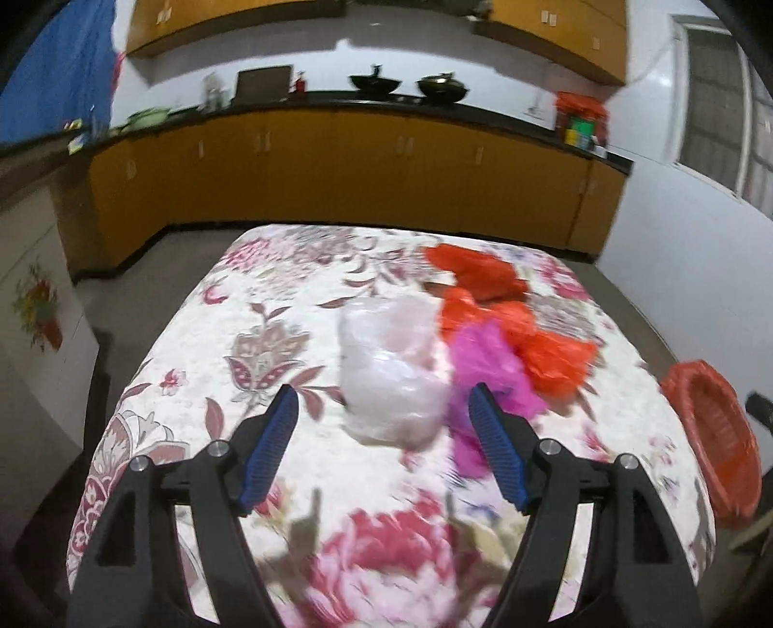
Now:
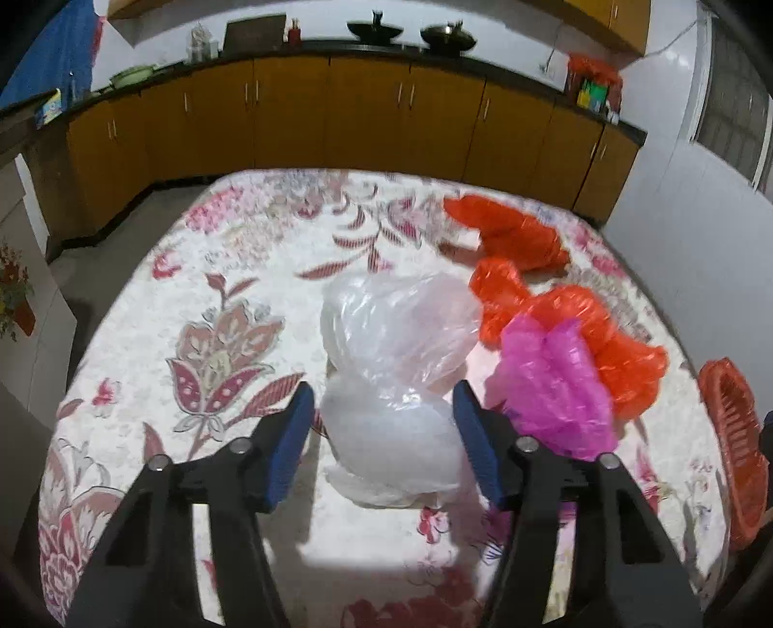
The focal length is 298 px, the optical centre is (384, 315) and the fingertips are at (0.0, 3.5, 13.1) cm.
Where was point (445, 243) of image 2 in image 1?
[428, 281]
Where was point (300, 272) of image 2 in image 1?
[320, 303]
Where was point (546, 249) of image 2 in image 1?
[505, 281]
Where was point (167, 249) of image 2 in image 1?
[214, 283]
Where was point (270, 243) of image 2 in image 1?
[296, 282]
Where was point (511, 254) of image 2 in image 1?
[477, 286]
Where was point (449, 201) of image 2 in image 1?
[428, 250]
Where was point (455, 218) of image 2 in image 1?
[433, 262]
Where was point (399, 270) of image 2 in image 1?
[391, 301]
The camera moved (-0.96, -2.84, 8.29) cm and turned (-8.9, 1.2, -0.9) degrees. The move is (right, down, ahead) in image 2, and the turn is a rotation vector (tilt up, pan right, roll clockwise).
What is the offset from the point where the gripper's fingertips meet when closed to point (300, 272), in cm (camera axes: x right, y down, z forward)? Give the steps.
Match in image 1: (320, 303)
Lens distortion: small
With the camera's turn undone = (320, 303) rotated by (8.9, -1.2, 0.9) degrees = (313, 255)
Shift in y = 255 - 272 = -17 px
Pixels from centre = 255 - 315 = -60 px
Depth = (focal length · move down - pixels from centre · move ahead) / shift = (298 · (-2.84) - (-60) · 8.29) / (-17) = (-846.32 - (-497.4)) / (-17) = -348.92 / (-17) = 20.5 cm
Right of the camera ≈ -6.0 cm
Down from the camera ≈ -3.1 cm
From the fingertips = (right, down, depth) - fingertips = (-6.0, -3.1, 20.5) - (0.0, 3.5, 13.1) = (-6.0, -6.6, 7.4) cm
Would the fingertips close on that exact spot? no
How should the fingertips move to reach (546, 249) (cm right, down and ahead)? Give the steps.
Match in image 1: (505, 281)
Lens distortion: too large to triangulate
Depth ≈ 22.0 cm
Right of the camera ≈ 13.7 cm
Down from the camera ≈ -5.6 cm
From the fingertips = (right, down, depth) - fingertips = (13.7, -5.6, 22.0) - (0.0, 3.5, 13.1) = (13.7, -9.1, 8.9) cm
Would the fingertips close on that exact spot? no
